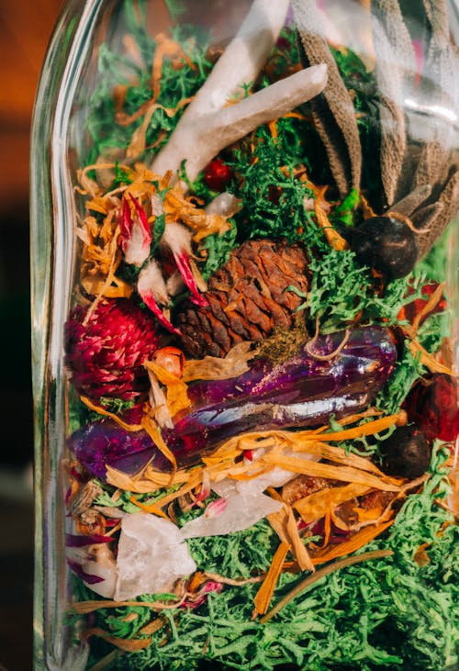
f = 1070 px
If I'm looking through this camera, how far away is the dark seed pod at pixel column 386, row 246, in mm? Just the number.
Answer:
131
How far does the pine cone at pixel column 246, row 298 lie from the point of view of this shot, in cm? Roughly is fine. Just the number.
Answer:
13
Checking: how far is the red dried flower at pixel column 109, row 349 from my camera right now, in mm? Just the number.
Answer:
135
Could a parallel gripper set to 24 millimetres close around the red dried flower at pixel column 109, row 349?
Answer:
Yes.
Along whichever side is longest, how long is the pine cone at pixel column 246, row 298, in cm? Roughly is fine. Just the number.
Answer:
2
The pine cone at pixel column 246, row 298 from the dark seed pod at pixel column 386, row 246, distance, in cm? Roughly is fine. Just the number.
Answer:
2
